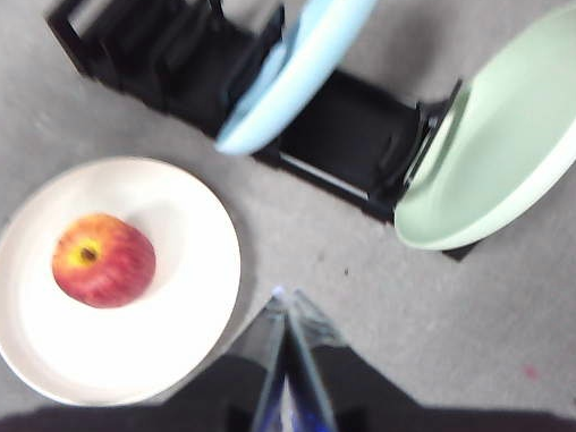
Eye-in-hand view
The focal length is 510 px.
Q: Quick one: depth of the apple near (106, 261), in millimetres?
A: 366
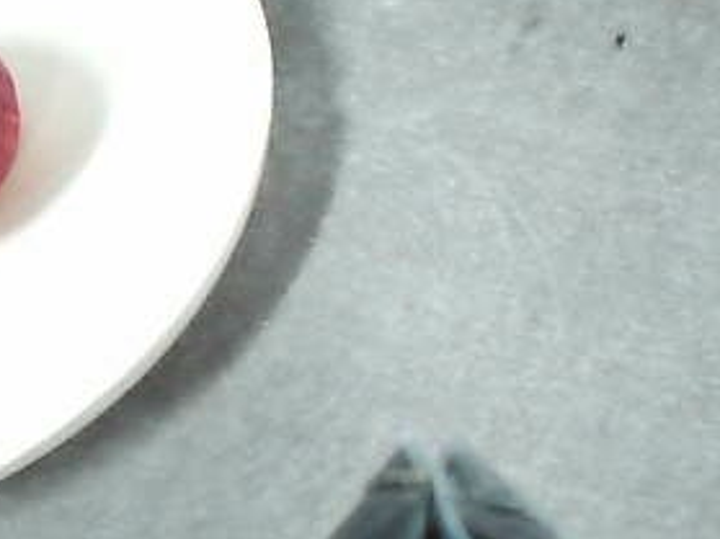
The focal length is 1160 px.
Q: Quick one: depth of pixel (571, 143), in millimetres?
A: 291
